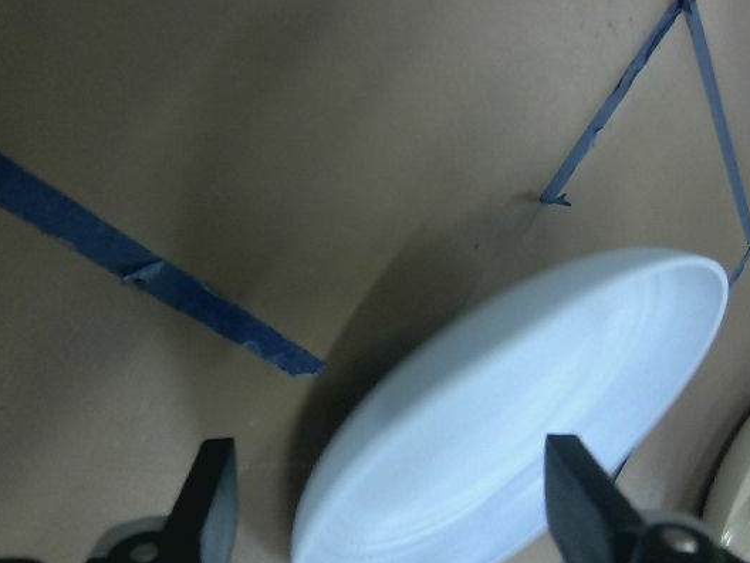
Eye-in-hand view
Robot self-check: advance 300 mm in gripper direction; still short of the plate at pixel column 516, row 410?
nope

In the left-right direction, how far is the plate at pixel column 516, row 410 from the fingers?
right 7.0 cm

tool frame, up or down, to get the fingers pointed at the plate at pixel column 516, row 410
down

